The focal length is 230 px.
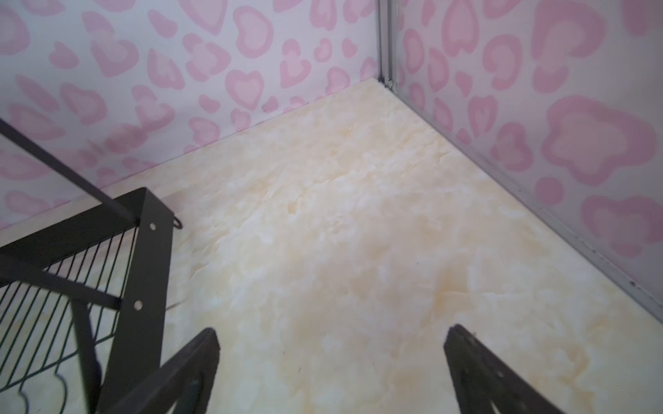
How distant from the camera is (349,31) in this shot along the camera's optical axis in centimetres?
45.3

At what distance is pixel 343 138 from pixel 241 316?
28.6cm

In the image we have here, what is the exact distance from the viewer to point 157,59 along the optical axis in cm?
39.2

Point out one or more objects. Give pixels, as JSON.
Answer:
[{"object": "black wire rack", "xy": [150, 251]}]

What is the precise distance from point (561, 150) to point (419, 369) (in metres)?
0.273

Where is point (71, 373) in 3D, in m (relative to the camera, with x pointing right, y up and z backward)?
(-0.283, -0.169, -0.253)

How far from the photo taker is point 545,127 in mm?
269

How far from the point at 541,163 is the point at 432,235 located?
172mm

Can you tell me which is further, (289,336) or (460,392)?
(289,336)

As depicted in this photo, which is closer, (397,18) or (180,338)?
(180,338)

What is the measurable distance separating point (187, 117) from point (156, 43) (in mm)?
118

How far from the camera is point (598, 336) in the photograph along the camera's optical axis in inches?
6.97

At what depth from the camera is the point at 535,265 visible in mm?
216

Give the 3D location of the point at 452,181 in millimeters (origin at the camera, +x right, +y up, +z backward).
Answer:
(153, 32, -290)

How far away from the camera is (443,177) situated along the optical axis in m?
0.296

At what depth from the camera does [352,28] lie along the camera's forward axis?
1.485 ft

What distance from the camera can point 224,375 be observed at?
21.8 cm

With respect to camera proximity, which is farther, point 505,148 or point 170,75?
point 170,75
